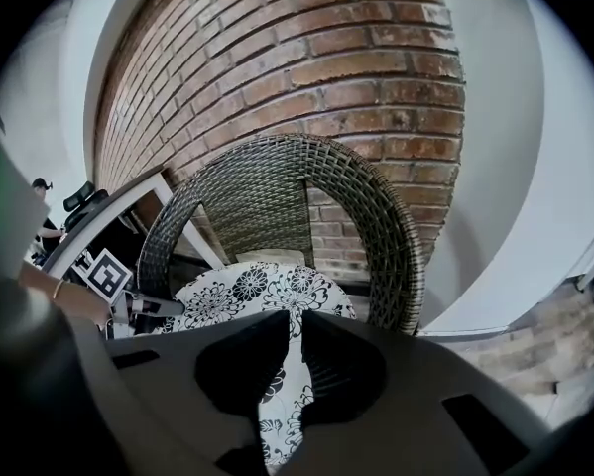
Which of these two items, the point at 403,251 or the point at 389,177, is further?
the point at 389,177

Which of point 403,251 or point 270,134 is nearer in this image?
point 403,251

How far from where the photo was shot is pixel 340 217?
0.432 m

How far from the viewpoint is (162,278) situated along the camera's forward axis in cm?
31.5

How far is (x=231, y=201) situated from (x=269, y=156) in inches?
5.76

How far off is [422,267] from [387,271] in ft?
0.136

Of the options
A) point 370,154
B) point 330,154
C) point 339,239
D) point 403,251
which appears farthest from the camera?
point 339,239

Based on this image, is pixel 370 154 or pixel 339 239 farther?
pixel 339 239

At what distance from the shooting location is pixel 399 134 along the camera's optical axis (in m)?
0.237

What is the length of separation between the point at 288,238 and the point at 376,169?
24.4cm

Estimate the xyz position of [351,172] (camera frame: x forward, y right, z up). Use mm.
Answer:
(184, 73, 89)

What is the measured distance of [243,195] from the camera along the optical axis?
13.28 inches

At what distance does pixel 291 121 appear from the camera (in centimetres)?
29.1

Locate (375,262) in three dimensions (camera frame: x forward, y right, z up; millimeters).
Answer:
(172, 97, -30)

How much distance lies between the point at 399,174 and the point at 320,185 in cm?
21.2

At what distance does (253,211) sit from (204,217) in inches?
17.84

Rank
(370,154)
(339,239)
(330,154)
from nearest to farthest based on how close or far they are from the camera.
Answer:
(330,154), (370,154), (339,239)

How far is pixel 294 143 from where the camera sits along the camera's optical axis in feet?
0.809

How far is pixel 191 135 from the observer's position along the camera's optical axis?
0.374 metres

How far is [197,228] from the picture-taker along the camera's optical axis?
2.377 ft

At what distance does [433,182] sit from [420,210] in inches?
3.18

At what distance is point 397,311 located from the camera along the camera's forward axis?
125 mm

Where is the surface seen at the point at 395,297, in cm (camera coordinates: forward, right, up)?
(13.2, 10.1, -6.2)
